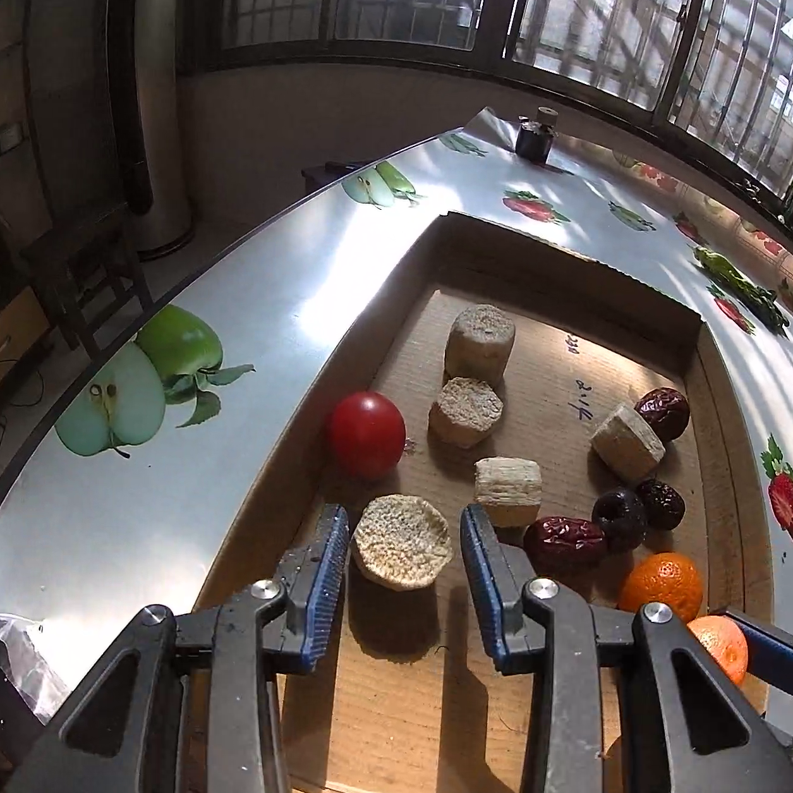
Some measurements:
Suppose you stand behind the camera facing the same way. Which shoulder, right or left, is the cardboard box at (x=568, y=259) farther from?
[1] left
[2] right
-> [1]
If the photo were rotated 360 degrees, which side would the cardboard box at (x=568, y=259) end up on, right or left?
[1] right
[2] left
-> [1]
